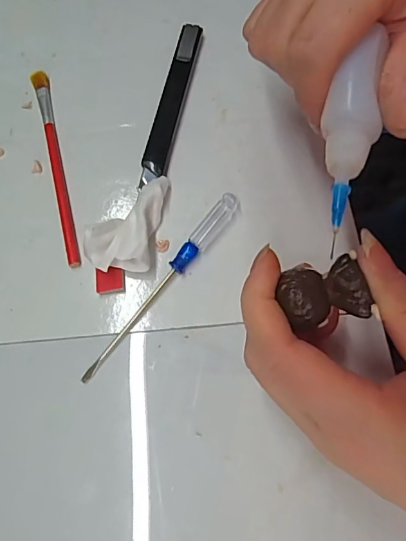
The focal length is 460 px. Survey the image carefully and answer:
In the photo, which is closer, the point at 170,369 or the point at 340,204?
the point at 340,204

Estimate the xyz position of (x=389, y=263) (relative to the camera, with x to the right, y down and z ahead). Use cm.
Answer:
(7.1, -0.3, 17.8)

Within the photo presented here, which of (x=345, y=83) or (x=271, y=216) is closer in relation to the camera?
(x=345, y=83)

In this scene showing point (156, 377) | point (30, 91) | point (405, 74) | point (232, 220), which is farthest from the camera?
point (30, 91)

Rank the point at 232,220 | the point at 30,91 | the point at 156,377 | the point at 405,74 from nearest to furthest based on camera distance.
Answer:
the point at 405,74 → the point at 156,377 → the point at 232,220 → the point at 30,91

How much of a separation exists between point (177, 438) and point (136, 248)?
9.5 centimetres

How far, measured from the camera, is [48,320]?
0.821 ft

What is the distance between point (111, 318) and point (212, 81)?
170mm

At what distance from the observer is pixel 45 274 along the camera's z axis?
0.258 metres

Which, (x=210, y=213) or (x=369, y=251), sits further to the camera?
(x=210, y=213)

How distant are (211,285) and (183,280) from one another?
16 millimetres

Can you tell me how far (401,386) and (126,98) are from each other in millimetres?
231

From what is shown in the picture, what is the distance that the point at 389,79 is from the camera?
6.83 inches

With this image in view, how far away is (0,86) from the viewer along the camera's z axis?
0.299m

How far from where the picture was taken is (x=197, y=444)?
229 millimetres

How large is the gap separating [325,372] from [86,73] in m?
0.250

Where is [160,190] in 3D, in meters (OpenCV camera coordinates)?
(-0.024, -0.046, 0.255)

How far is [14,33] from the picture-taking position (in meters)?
0.314

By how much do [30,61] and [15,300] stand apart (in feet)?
0.569

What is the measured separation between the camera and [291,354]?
17.3 centimetres

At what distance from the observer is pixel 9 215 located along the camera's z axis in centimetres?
26.9

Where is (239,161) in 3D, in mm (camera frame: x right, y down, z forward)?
(23, -68, 277)

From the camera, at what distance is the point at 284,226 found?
0.261 m
